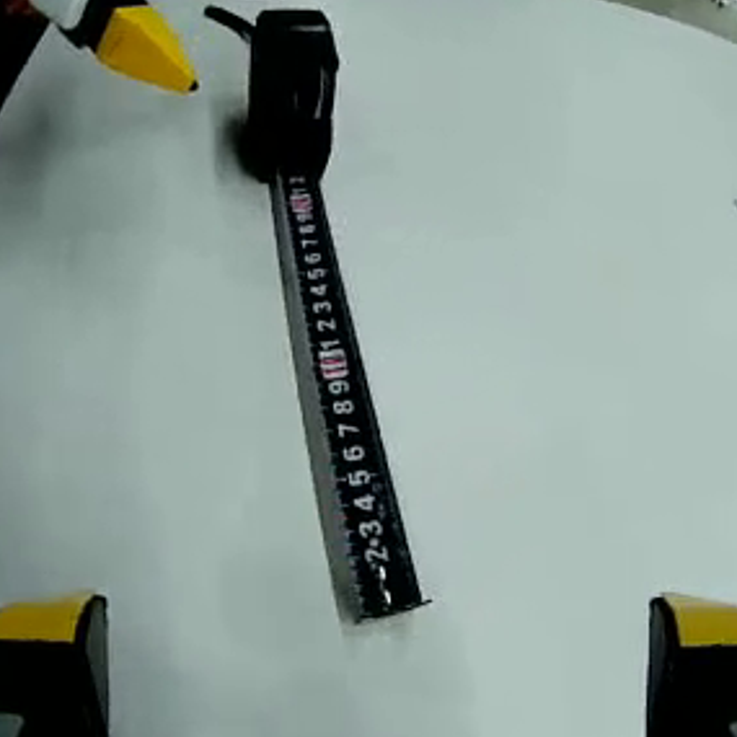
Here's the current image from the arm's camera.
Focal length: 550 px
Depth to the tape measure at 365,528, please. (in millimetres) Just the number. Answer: 190
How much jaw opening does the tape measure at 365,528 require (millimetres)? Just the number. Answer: 25
